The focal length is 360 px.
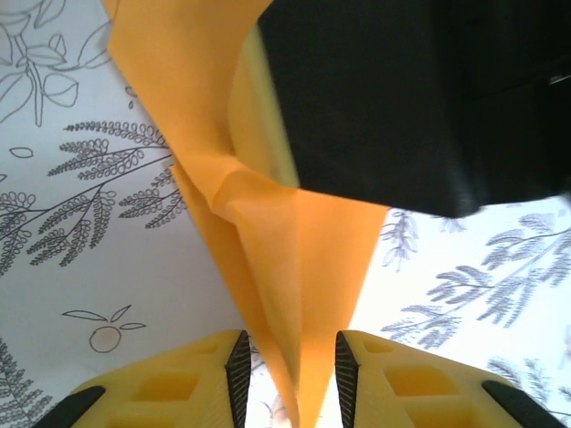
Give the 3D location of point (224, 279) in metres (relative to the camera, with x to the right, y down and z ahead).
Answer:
(-0.019, 0.021, 0.113)

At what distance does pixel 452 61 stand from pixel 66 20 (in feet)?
0.339

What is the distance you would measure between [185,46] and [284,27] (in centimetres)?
5.1

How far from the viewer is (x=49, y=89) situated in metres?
0.100

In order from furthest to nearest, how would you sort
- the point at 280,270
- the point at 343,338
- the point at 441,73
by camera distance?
the point at 280,270 > the point at 343,338 > the point at 441,73

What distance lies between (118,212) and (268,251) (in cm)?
4.6

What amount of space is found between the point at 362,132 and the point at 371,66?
0.038ft

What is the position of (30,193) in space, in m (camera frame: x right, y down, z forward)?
(-0.072, -0.006, 0.099)

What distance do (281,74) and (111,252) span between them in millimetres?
72

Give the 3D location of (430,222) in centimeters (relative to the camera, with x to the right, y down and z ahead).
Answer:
(5.4, 0.3, 13.1)

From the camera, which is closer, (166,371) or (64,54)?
(166,371)

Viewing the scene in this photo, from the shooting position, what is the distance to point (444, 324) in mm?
134

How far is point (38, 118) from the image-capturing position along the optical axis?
3.90 inches

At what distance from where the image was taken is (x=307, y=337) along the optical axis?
12.0 centimetres

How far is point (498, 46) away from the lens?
56 mm

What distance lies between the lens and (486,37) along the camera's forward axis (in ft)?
0.186

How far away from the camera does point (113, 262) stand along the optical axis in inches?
4.14

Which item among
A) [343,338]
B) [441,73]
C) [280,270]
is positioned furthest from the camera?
[280,270]

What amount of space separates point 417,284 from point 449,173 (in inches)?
3.16

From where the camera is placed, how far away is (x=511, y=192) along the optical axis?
6.2 cm

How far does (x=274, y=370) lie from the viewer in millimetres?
117

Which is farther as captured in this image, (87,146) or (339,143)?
(87,146)

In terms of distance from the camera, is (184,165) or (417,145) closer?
(417,145)
